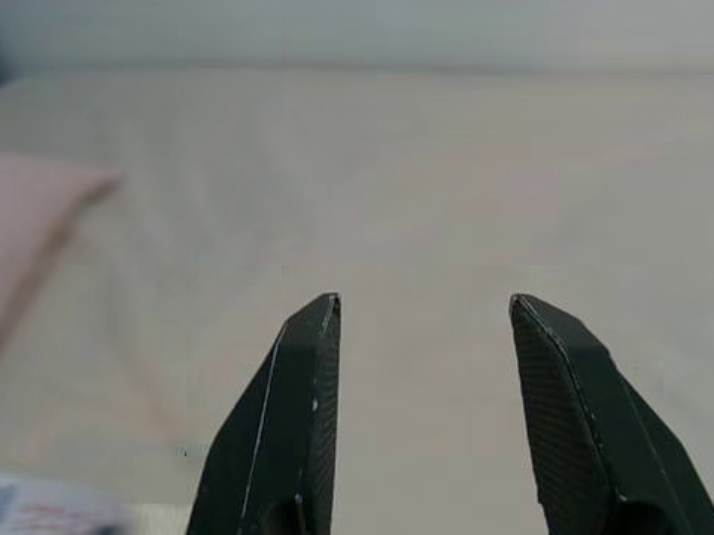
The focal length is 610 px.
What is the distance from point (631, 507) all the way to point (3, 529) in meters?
0.445

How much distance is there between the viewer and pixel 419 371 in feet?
1.608

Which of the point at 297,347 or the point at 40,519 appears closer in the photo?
the point at 297,347

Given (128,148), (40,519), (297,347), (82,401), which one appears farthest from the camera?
(128,148)

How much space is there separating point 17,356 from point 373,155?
0.434 meters

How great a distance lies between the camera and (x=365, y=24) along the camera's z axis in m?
0.861

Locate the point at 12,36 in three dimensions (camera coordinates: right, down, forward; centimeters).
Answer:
(-54.0, -36.3, 95.0)

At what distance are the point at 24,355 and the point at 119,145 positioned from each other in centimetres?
33.7

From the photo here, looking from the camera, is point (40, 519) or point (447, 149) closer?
point (40, 519)

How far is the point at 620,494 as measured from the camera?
0.067 m

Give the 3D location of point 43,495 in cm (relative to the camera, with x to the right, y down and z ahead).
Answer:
(-20.7, 15.1, 41.8)

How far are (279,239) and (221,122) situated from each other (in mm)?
255

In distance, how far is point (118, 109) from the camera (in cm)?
84.8

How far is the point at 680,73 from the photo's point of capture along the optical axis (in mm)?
830

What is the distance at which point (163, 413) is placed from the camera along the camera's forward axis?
0.492 m

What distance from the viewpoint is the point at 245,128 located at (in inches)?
31.22

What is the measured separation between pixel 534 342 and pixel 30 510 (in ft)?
1.390

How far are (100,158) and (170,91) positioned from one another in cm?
15.8

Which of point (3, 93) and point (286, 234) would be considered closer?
point (286, 234)

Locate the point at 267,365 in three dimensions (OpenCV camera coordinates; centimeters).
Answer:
(-1.2, 1.4, 8.7)

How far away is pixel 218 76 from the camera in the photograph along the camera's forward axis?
2.927 ft

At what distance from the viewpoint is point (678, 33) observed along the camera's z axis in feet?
2.658

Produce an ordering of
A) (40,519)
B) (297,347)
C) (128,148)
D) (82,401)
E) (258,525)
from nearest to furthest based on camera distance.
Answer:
(258,525)
(297,347)
(40,519)
(82,401)
(128,148)
